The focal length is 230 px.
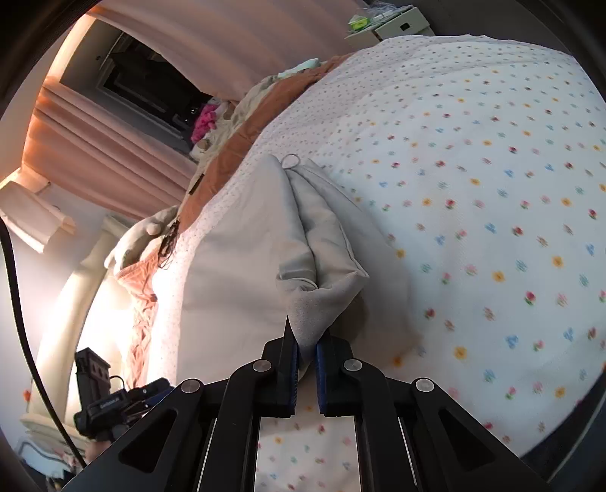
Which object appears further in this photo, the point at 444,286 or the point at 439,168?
the point at 439,168

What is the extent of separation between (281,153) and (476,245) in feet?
1.602

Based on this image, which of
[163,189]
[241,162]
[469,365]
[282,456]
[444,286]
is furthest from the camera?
[163,189]

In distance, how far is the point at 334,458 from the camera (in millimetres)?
125

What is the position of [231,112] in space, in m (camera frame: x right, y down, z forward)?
(-0.520, -1.054, 1.359)

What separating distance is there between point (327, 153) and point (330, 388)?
12.73 inches

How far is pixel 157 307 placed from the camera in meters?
0.936

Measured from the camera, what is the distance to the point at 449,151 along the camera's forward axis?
161 mm

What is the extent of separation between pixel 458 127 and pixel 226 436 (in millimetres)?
267

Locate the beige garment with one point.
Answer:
[314, 265]

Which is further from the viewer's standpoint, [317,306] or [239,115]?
[239,115]

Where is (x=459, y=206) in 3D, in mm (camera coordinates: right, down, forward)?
(112, -39, 140)

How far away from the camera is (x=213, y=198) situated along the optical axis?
31.93 inches

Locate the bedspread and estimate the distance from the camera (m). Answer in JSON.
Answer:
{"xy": [492, 189], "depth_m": 0.123}

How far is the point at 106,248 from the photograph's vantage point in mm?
1385

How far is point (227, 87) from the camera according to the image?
1.163 metres

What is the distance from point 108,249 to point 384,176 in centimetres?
204.5

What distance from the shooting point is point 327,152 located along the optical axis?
0.325 meters

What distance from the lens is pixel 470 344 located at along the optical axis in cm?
10.3
